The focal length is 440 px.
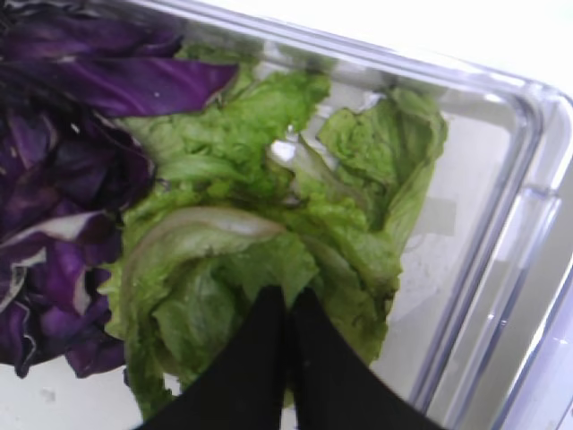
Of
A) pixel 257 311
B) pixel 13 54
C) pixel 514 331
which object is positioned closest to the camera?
pixel 257 311

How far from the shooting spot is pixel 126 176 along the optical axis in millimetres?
126

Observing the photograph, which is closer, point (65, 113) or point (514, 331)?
point (65, 113)

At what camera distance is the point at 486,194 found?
0.143 metres

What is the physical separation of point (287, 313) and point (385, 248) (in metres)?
0.038

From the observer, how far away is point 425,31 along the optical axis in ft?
0.424

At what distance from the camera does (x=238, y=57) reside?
12.8 centimetres

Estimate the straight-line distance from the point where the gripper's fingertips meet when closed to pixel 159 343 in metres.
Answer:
0.039

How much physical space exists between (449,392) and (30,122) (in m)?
0.167

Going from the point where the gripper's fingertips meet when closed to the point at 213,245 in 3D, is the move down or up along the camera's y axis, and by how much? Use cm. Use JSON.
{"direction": "up", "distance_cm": 2.1}

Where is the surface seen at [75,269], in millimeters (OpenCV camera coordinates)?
(-68, 22, 141)

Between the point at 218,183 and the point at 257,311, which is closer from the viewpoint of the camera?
the point at 257,311

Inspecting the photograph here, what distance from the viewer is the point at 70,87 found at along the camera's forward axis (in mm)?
124

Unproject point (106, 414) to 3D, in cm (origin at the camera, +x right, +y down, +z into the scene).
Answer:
(-7.3, 8.5, 17.5)

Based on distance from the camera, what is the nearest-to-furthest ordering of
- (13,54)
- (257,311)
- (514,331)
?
(257,311)
(13,54)
(514,331)

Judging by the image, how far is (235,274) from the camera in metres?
0.116

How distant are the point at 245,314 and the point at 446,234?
74 mm

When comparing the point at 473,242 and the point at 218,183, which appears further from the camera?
the point at 473,242

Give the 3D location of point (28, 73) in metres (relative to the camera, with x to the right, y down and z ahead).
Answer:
(-0.072, -0.035, 0.122)

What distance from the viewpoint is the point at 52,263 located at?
0.145 m

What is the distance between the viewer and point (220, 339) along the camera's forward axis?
114 mm

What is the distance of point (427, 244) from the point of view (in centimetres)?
14.7

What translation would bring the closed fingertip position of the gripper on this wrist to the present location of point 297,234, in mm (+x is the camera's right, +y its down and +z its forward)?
(3, -24, 6)

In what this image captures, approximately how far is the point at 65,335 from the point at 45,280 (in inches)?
0.80

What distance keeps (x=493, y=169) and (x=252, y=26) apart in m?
0.087

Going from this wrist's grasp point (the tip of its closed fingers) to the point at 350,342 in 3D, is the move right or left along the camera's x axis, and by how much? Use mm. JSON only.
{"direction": "right", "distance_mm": 18}

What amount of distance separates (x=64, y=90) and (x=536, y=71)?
134mm
